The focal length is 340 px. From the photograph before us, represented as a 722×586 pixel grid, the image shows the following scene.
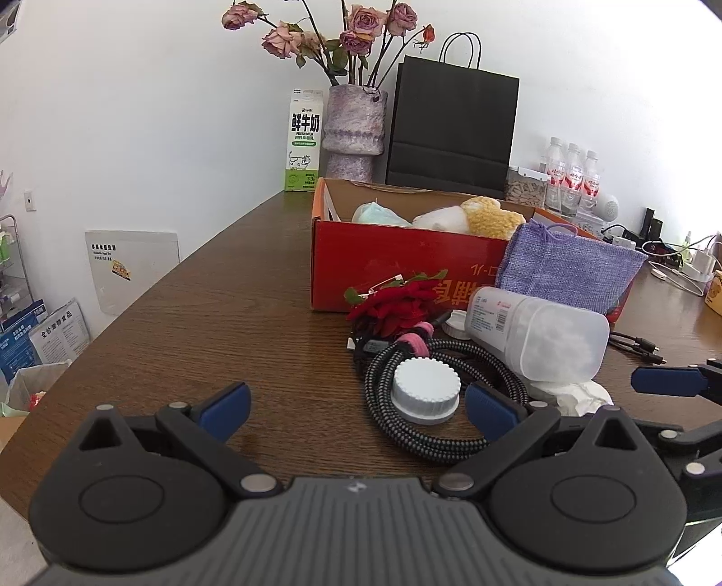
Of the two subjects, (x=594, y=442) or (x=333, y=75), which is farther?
(x=333, y=75)

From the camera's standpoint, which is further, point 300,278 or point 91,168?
point 91,168

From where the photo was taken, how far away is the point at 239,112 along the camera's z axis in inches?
28.02

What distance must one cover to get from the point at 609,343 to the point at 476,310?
0.562ft

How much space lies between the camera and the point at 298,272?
12.80 inches

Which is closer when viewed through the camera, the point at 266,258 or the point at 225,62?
the point at 266,258

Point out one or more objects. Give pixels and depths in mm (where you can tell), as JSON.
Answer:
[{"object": "big cap", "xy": [425, 390], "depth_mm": 168}, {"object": "coiled cable", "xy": [433, 433]}, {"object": "red flower", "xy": [397, 309], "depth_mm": 209}, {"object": "bench", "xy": [203, 325], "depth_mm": 228}]

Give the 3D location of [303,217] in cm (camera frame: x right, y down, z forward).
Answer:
(-8.5, -13.2, 51.0)

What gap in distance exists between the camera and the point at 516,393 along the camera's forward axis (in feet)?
0.55

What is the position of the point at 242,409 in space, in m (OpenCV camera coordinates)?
(-0.047, 0.044, 0.127)

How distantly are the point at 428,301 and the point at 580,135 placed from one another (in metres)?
0.83

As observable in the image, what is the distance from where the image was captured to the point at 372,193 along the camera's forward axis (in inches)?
17.05

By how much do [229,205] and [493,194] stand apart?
653mm

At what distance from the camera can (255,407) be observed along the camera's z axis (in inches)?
6.60

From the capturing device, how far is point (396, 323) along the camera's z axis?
21.3 centimetres

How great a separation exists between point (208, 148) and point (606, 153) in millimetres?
1079

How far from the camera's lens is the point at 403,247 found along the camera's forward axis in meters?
0.23

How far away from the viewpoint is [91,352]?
0.18 meters
